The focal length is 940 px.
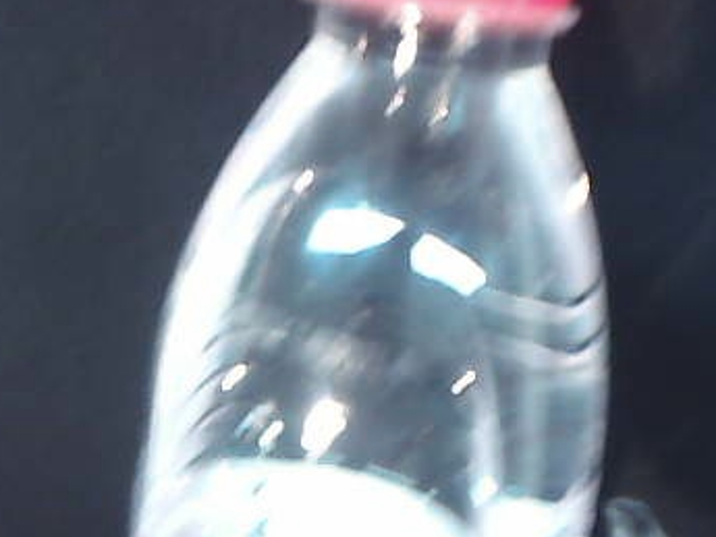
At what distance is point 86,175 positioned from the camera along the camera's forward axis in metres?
0.186

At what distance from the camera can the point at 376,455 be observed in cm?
11.6

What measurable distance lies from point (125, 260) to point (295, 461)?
0.277 feet

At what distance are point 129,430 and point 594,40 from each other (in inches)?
5.00

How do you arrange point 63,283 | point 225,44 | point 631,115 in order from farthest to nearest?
point 63,283 > point 225,44 > point 631,115

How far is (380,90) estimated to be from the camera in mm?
112

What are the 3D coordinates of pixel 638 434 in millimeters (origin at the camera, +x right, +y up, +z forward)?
(45, -27, 153)

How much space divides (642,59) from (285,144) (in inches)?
2.11

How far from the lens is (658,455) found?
0.153 metres

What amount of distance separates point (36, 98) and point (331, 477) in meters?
0.108

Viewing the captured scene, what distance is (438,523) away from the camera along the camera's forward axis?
0.118 meters

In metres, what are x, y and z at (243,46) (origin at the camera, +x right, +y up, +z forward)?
(-0.020, 0.038, 0.161)

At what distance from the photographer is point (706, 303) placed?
0.141m

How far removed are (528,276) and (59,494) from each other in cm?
14.6

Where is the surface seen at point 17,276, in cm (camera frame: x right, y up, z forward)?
(-7.2, -0.2, 20.4)

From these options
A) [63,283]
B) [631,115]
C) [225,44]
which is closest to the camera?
[631,115]

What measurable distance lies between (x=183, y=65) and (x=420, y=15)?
72mm

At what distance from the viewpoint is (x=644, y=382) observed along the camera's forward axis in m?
0.149

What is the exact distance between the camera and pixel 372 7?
108mm

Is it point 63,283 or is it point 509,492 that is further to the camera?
point 63,283

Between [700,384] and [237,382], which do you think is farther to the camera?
[700,384]

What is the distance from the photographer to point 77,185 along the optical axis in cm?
18.8

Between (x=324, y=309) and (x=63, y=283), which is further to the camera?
(x=63, y=283)
